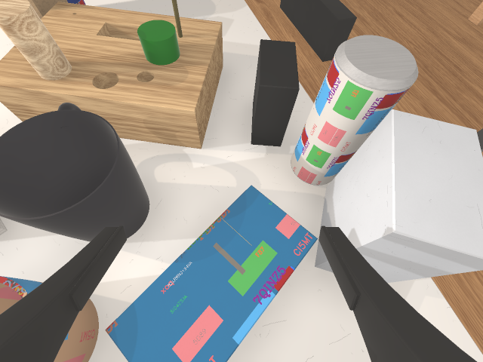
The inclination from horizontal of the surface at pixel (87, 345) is 86°.
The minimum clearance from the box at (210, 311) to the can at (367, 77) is 6.4 cm.
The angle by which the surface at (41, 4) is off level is 90°.
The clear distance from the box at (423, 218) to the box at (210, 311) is 1.6 cm.
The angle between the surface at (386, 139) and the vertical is 0°.
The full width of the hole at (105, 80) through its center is 2.5 cm.
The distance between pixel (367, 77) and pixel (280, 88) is 7.9 cm.
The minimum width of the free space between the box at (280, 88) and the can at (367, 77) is 1.7 cm.
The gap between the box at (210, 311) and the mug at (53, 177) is 5.6 cm.
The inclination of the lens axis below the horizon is 62°.
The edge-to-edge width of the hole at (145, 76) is 1.7 cm.
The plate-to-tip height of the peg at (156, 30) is 2.5 cm.
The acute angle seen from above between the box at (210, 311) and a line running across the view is 48°.
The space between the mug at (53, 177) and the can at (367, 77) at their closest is 14.7 cm.
